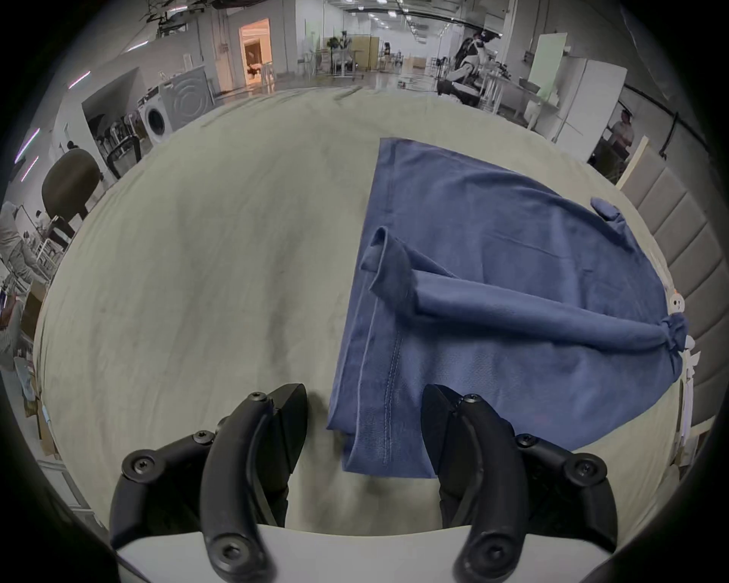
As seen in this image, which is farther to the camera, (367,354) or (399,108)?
(399,108)

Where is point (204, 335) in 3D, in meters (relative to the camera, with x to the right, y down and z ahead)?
(-0.109, 0.029, 0.119)

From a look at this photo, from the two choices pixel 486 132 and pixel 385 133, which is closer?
pixel 385 133

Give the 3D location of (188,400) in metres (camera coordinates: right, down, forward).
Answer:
(-0.114, 0.070, 0.097)

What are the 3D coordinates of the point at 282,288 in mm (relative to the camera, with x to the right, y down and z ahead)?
(-56, -3, 140)

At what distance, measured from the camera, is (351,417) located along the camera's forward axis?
118mm

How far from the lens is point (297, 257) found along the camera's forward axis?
15.3 centimetres

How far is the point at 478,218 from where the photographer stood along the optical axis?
204 mm

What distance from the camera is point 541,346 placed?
5.58 inches

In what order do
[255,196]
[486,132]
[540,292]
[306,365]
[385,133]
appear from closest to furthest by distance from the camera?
[306,365], [540,292], [255,196], [385,133], [486,132]

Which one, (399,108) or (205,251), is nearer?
(205,251)

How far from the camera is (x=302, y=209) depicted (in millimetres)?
179

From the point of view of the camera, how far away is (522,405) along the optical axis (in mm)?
126

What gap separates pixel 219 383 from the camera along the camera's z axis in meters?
0.11

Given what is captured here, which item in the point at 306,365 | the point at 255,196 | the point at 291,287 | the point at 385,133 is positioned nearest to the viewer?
the point at 306,365

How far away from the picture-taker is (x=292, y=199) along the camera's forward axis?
187 mm

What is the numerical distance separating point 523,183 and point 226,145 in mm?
481

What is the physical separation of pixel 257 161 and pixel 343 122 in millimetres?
181

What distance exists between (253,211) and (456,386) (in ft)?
0.74

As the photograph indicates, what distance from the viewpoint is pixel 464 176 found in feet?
0.76

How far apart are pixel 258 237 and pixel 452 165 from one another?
233mm

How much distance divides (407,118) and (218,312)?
0.47m

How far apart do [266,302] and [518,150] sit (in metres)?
0.57
